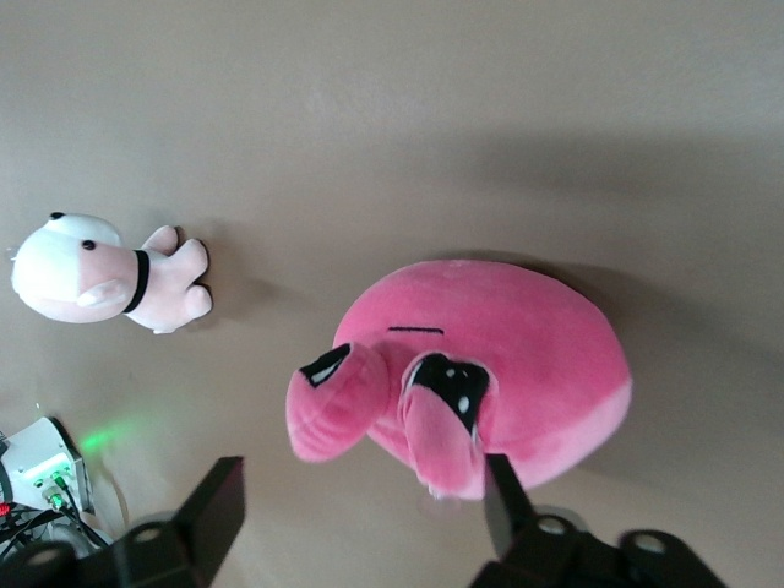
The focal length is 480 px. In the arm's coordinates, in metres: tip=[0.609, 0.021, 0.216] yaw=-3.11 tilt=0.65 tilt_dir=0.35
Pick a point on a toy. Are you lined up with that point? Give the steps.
Toy: pixel (490, 380)
Where the gripper would land if it went straight down: (436, 406)
Error right in the image ≈ 0.011 m
Error up in the image ≈ 0.003 m
Image right, in the arm's axes = (cos(yaw), sin(yaw)) = (cos(-3.11), sin(-3.11)) = (-1.000, -0.032)
Image up, in the arm's axes = (-sin(yaw), cos(yaw)) = (0.032, -1.000)
Move = error right * image right + error up * image up = 0.011 * (-1.000, -0.032) + 0.003 * (0.032, -1.000) = (-0.011, -0.003) m
Goal = tip + move = (0.609, 0.021) + (-0.011, -0.003) = (0.598, 0.018) m
Length of the move = sqrt((-0.011)^2 + (-0.003)^2) = 0.011 m
Lined up (within 0.02 m)? 0.011 < 0.02, so yes
